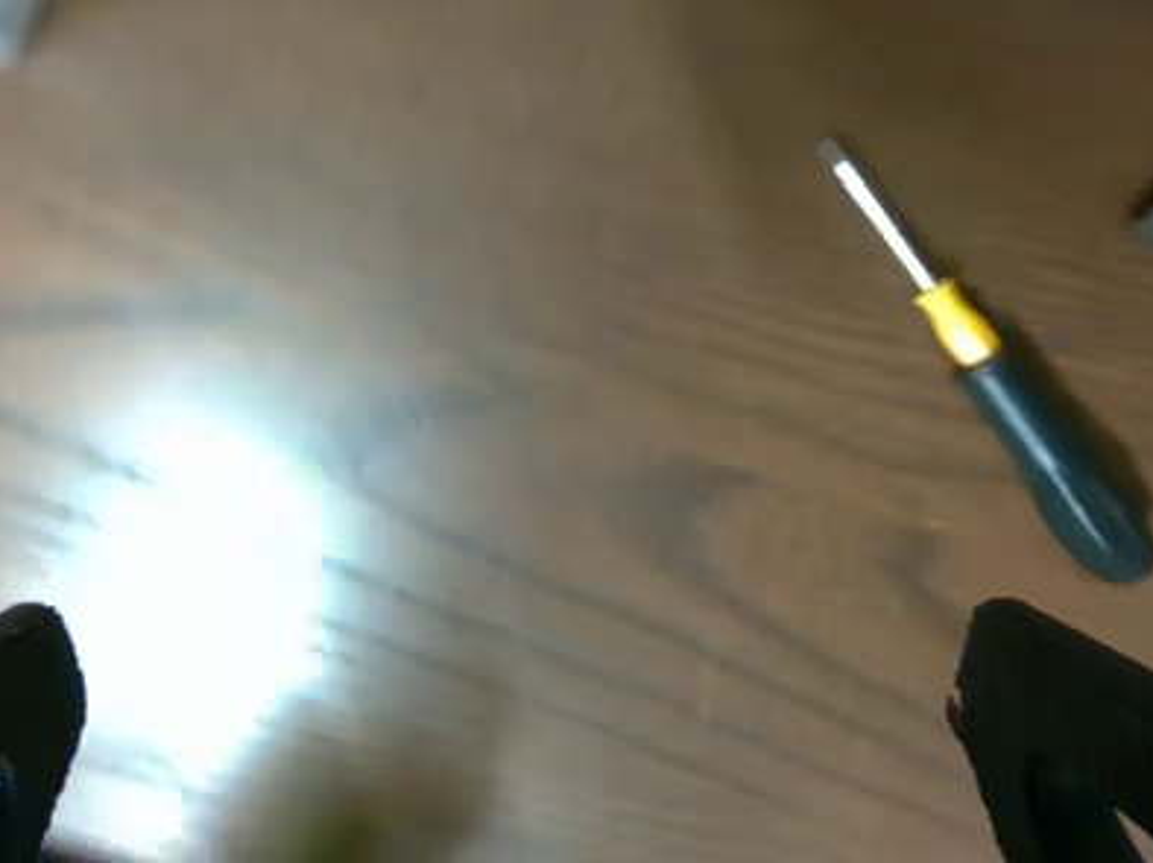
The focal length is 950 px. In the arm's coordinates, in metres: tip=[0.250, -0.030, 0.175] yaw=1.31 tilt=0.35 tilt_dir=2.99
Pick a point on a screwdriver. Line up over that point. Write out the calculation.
Screwdriver: pixel (1066, 466)
Spot straight below the gripper: (529, 399)
Error right in the picture: about 0.147 m
Error up in the picture: about -0.013 m
Picture right, in the arm's axes = (cos(yaw), sin(yaw)) = (cos(1.31), sin(1.31)) = (0.258, 0.966)
Picture up, in the arm's axes = (-sin(yaw), cos(yaw)) = (-0.966, 0.258)
Move = error right * picture right + error up * picture up = 0.147 * (0.258, 0.966) + (-0.013) * (-0.966, 0.258) = (0.050, 0.139) m
Goal = tip + move = (0.250, -0.030) + (0.050, 0.139) = (0.300, 0.109) m
Distance to move = sqrt(0.050^2 + 0.139^2) = 0.148 m
Already lined up (within 0.02 m)? 0.148 >= 0.02, so no
